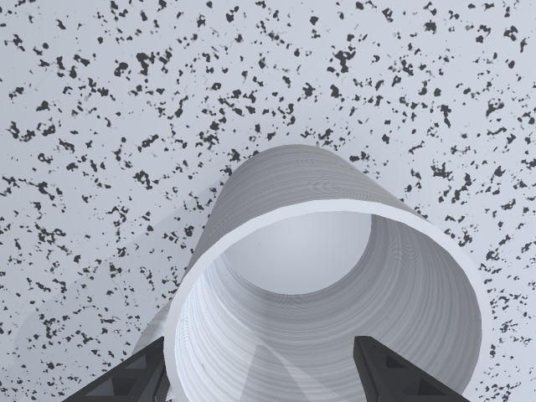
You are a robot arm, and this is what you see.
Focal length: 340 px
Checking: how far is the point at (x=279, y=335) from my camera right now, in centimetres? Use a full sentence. The point at (x=279, y=335) sits 16.4 centimeters from the camera.
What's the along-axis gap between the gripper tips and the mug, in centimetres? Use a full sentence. The mug lies ahead of the gripper tips, along the gripper axis, by 7.9 centimeters.
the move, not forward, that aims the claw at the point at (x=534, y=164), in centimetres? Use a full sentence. The sideways and vertical offset from the gripper's axis to the point at (x=534, y=164) is 14.6 centimeters to the right and 4.6 centimeters up.
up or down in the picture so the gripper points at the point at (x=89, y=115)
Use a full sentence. In the wrist camera frame, the gripper points at the point at (x=89, y=115) by going up.
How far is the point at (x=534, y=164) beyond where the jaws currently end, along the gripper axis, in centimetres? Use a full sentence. Looking down the gripper's axis, the fingertips are behind the point at (x=534, y=164) by 8.5 centimeters.
